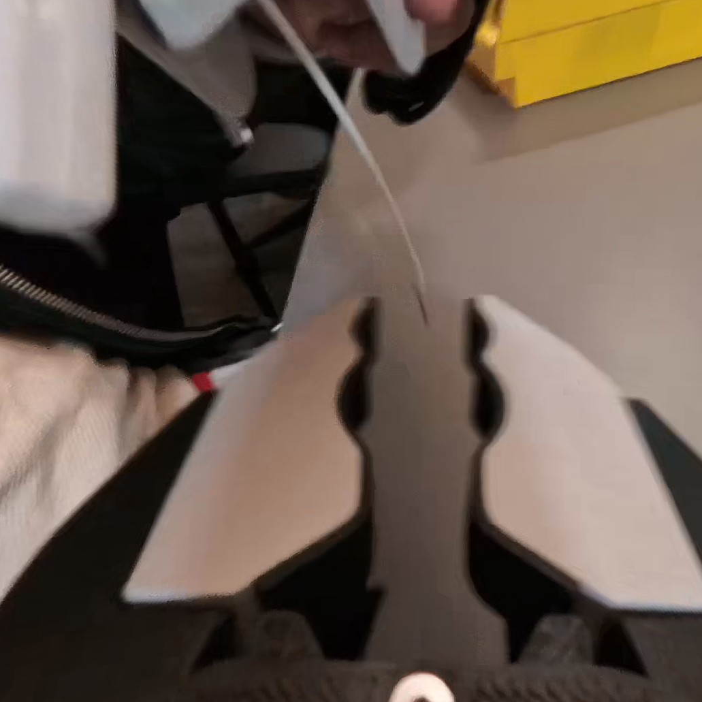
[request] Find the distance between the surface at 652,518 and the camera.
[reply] 7.0 cm
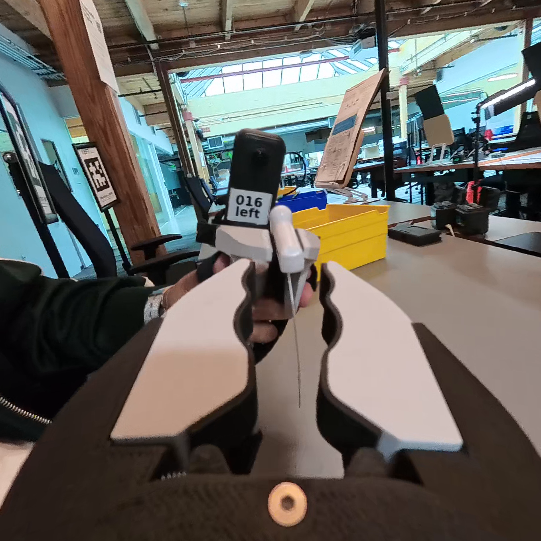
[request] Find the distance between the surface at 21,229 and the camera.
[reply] 396.5 cm
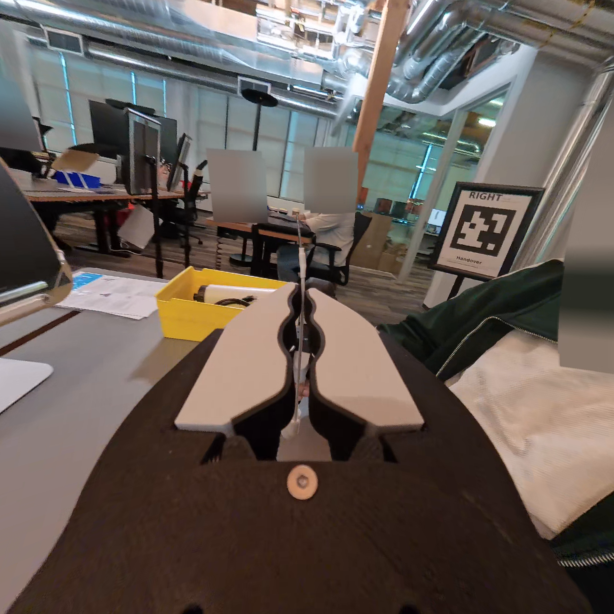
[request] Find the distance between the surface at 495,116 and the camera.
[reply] 303.0 cm
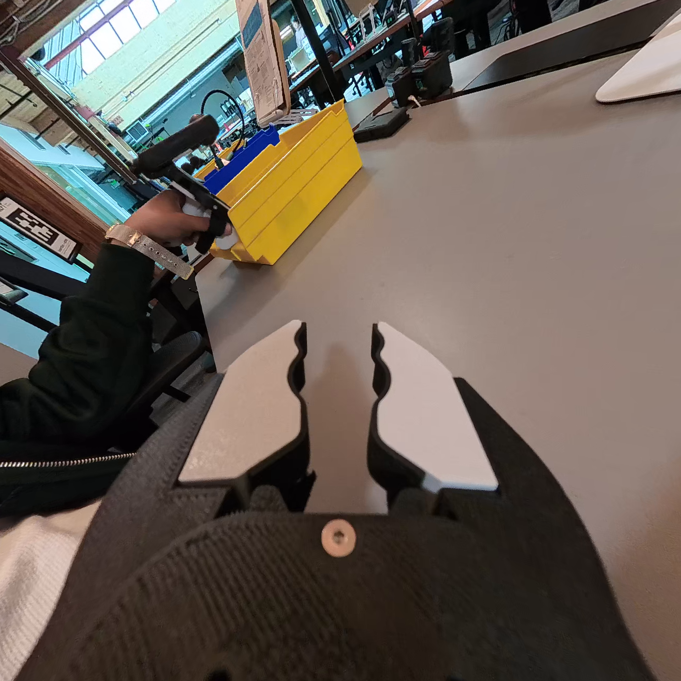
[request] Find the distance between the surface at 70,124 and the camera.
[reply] 425.8 cm
